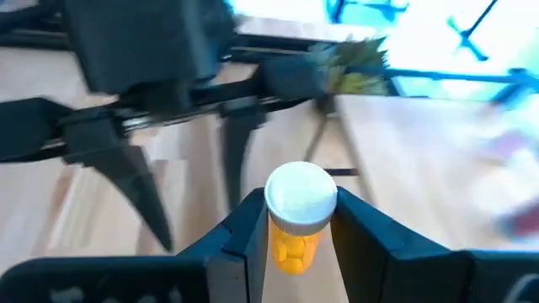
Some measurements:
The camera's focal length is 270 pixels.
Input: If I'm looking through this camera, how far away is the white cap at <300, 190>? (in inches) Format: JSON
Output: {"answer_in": 3.8}
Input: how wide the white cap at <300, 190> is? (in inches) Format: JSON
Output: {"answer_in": 1.0}
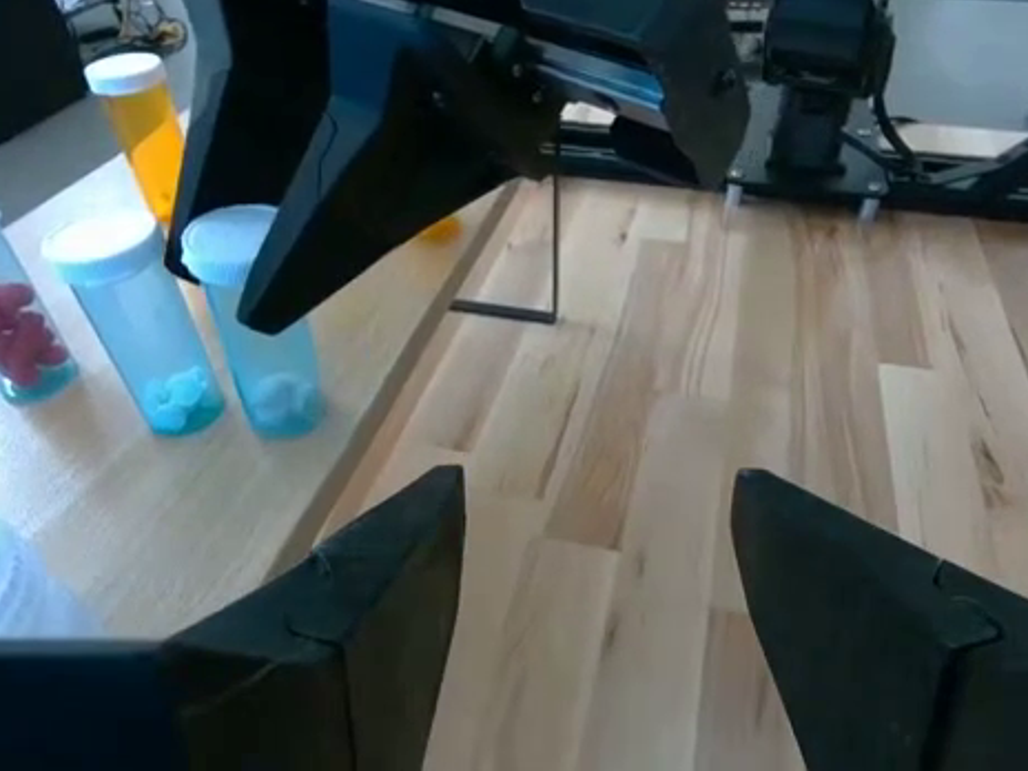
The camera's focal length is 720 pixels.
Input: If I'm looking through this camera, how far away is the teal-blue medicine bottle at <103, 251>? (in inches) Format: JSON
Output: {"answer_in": 6.6}
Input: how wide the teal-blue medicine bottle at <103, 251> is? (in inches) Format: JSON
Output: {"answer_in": 0.9}
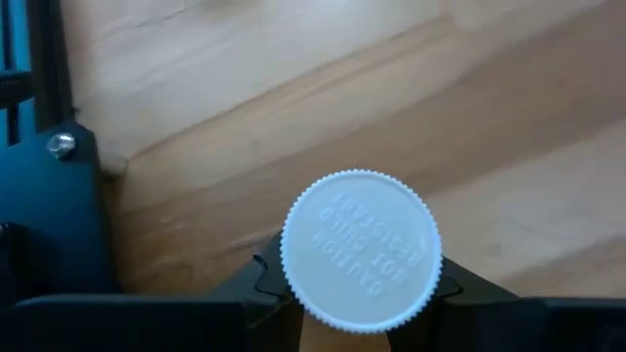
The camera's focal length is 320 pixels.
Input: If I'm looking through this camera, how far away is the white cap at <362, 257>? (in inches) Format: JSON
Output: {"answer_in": 2.2}
